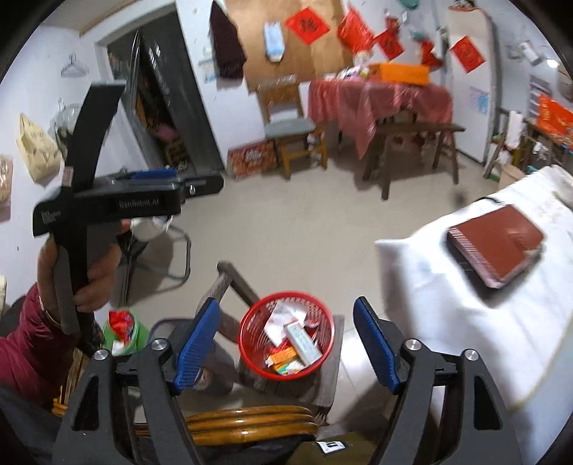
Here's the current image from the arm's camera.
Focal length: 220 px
So how far away from us is the spot at column 375, row 323 in this picture? (in centimetres) Tell me briefly. 9.1 centimetres or so.
The spot at column 115, row 209 and the spot at column 148, row 253: which of them is farther from the lens? Tell me briefly. It's the spot at column 148, row 253.
Which of the spot at column 444, row 330 and the spot at column 253, row 324 is the camera farther from? Tell me briefly. The spot at column 253, row 324 is more distant.
In the actual world, the spot at column 375, row 323 is how far from the spot at column 162, row 351? (in centimetres) Tell me briefly. Around 9.2 centimetres, point to point.
